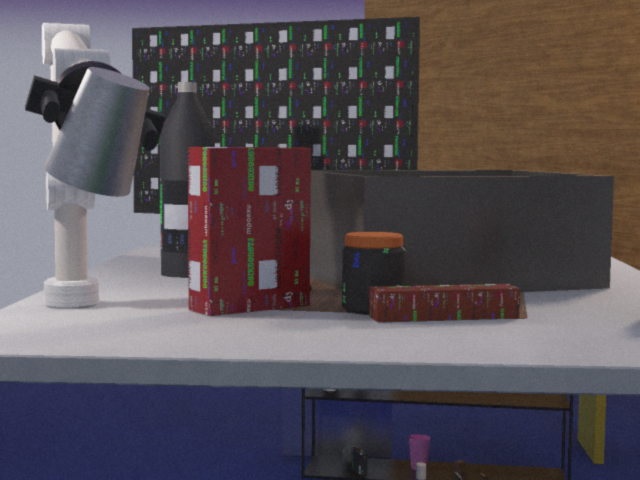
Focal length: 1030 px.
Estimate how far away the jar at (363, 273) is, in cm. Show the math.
Real span ≈ 7.9 cm
Opposite edges: (342, 273), (404, 273)
Span in the image = 404 - 342 = 62 px
Depth = focal length * real span / span in the image = 1030 * 7.9 / 62 = 131.2 cm
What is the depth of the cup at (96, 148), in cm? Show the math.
Real span ≈ 11.0 cm
Opposite edges: (83, 190), (122, 74)
Span in the image = sqrt((122 - 83)^2 + (190 - 74)^2) = 122 px
Depth = focal length * real span / span in the image = 1030 * 11.0 / 122 = 92.9 cm
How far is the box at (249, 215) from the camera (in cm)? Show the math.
Real span ≈ 20.8 cm
Opposite edges: (249, 147), (249, 311)
Span in the image = 311 - 147 = 164 px
Depth = focal length * real span / span in the image = 1030 * 20.8 / 164 = 130.6 cm
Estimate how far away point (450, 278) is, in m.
1.47
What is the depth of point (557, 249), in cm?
152.2
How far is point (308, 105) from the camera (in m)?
1.85
